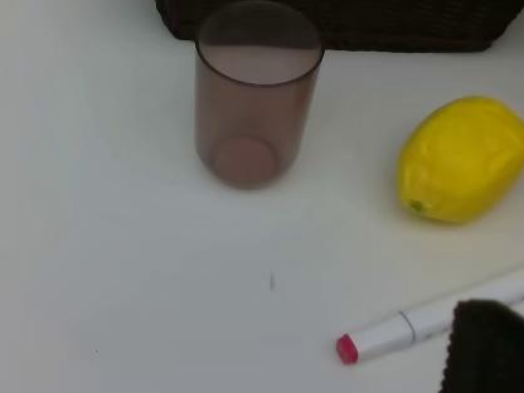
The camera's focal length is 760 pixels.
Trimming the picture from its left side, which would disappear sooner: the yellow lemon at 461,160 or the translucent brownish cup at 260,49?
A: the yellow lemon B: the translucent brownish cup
B
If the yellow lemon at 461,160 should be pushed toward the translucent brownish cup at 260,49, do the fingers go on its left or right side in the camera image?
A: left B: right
B
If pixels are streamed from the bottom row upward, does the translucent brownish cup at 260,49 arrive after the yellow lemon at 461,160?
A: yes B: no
A
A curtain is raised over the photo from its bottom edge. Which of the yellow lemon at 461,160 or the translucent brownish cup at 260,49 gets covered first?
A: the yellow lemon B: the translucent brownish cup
A
